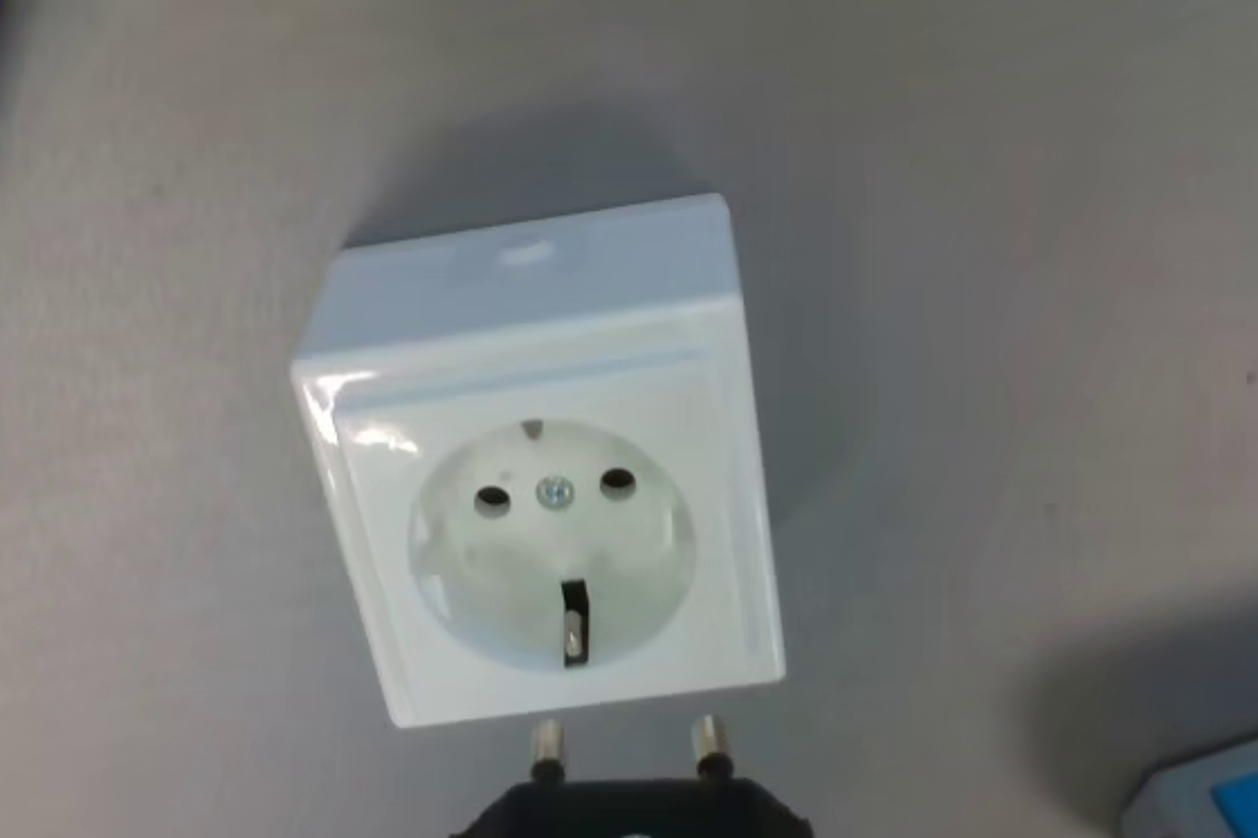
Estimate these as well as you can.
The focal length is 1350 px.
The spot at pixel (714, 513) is 51 millimetres above the table.
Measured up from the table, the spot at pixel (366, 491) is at 51 millimetres.
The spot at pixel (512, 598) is 40 millimetres above the table.
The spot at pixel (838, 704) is 0 millimetres above the table.
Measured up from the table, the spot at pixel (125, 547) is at 0 millimetres.
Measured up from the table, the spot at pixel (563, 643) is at 46 millimetres.
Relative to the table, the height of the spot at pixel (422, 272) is 19 millimetres.
